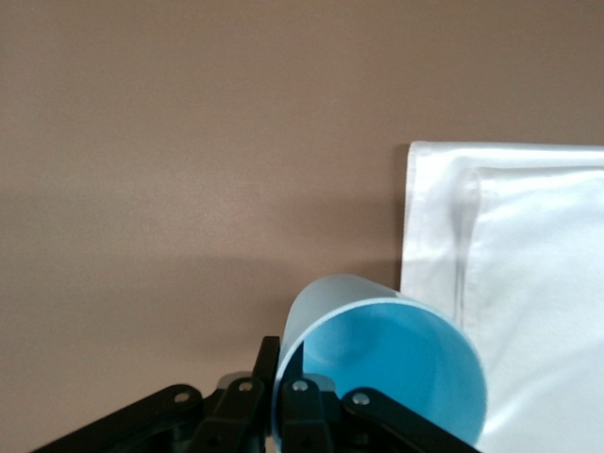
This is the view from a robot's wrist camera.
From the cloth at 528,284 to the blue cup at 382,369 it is 135 mm.
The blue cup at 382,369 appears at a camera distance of 199 mm.
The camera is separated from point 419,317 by 182 mm.
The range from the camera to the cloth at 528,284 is 257 mm.
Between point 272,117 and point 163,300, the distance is 155 mm.
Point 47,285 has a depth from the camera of 271 mm.
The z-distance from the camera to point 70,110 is 265 mm.
